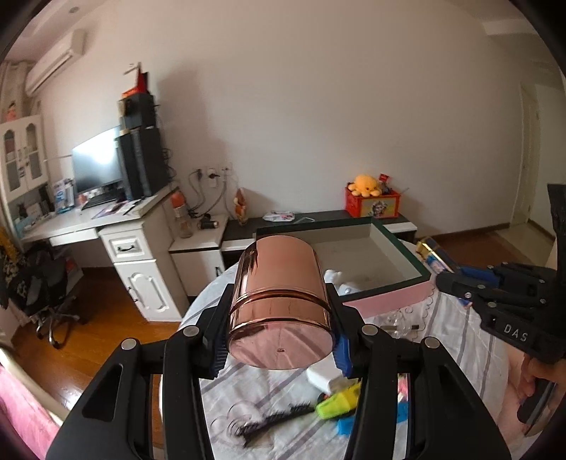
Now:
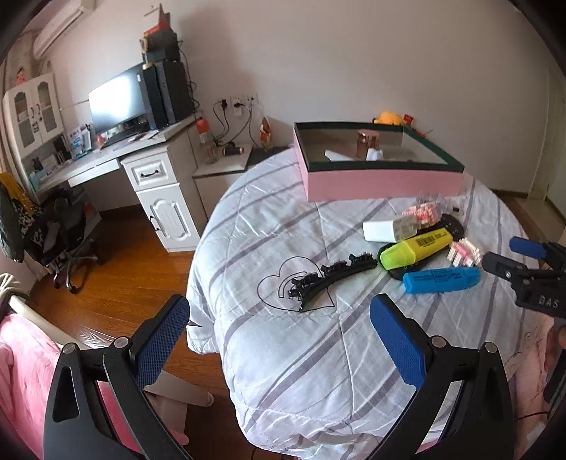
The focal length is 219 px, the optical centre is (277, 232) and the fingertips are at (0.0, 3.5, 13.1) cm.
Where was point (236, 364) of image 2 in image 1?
out of view
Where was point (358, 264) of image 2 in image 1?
[296, 412]
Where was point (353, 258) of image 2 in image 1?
[292, 407]
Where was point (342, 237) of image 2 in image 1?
[287, 381]
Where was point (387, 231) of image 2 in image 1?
[324, 386]
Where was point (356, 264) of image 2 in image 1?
[294, 413]
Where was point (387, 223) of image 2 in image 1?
[324, 381]
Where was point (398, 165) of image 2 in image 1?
[354, 296]
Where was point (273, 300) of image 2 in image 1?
[223, 437]
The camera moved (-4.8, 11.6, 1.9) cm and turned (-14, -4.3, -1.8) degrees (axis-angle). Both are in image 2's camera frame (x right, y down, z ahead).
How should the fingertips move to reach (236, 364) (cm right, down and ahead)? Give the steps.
Same point in image 1: out of view, so can't triangulate
Estimated depth ~ 16.0 cm
Right of the camera ~ -3.5 cm
Down from the camera ~ 11.3 cm
Offset = (right, down, depth) - fingertips = (-3.5, 11.3, 16.0) - (0.0, 3.5, 13.1) = (-3.5, 7.8, 2.9) cm
Would closing now pinch that exact spot? no
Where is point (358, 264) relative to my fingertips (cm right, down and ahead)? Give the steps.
Same point in image 1: (296, 412)
Lens distortion: too large to triangulate
Estimated depth ~ 19.4 cm
Right of the camera ~ 7.7 cm
Down from the camera ~ 3.0 cm
Offset = (right, down, depth) - fingertips = (7.7, 3.0, 19.4) - (0.0, 3.5, 13.1) = (7.7, -0.5, 6.3) cm
Would closing now pinch that exact spot? no
